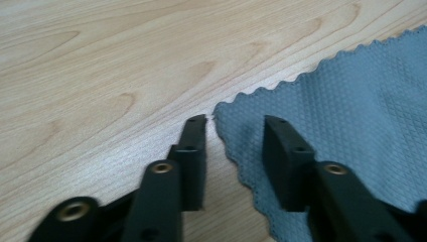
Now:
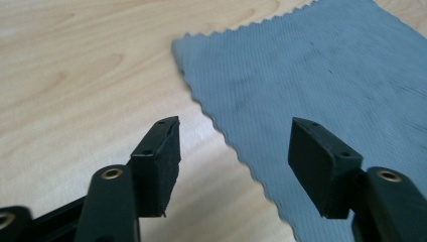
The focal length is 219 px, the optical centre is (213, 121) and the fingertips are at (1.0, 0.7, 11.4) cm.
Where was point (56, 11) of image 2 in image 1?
[59, 28]
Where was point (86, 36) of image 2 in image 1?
[90, 65]
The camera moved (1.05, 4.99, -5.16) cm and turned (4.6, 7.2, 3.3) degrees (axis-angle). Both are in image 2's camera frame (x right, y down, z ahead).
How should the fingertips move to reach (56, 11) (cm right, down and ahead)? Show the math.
Same point in image 1: (59, 28)
Lens distortion: small
Without the rotation = (59, 28) rotated by (-4.6, -7.2, -3.3) degrees = (14, 50)
Disparity in x = 14 − 56 = -42 px
Pixels from centre = 14 − 213 = -199 px
Depth = (focal length × move right − pixels from centre × move ahead) / disparity = (219 × 1.05 − (-199) × (-5.16)) / (-42) = (229.95 − 1026.84) / (-42) = -796.89 / (-42) = 19.0 cm
Right of the camera = (x − centre x) × depth / focal length = (56 − 213) × 19.0 / 219 = -13.6 cm
Down from the camera = (y − centre y) × depth / focal length = (11 − 121) × 19.0 / 219 = -9.5 cm
From the fingertips = (right, down, depth) − fingertips = (-13.6, -9.5, 19.0) − (1.0, 0.7, 11.4) = (-14.6, -10.2, 7.6) cm
Between the fingers? no
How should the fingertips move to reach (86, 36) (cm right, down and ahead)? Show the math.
Same point in image 1: (90, 65)
Lens distortion: small
Without the rotation = (90, 65) rotated by (-4.6, -7.2, -3.3) degrees = (51, 88)
Disparity in y = 88 − 36 = 52 px
Pixels from centre = 88 − 121 = -33 px
Depth = (focal length × move down − pixels from centre × move ahead) / disparity = (219 × 4.99 − (-33) × (-5.16)) / 52 = (1092.81 − 170.28) / 52 = 922.53 / 52 = 17.7 cm
Right of the camera = (x − centre x) × depth / focal length = (86 − 213) × 17.7 / 219 = -10.3 cm
Down from the camera = (y − centre y) × depth / focal length = (36 − 121) × 17.7 / 219 = -6.9 cm
From the fingertips = (right, down, depth) − fingertips = (-10.3, -6.9, 17.7) − (1.0, 0.7, 11.4) = (-11.3, -7.6, 6.3) cm
Between the fingers? no
